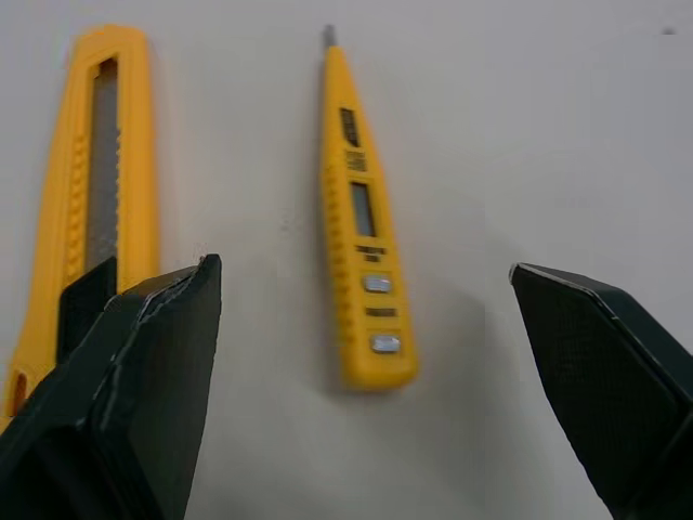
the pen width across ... 0.019 meters
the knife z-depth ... 0.127 meters
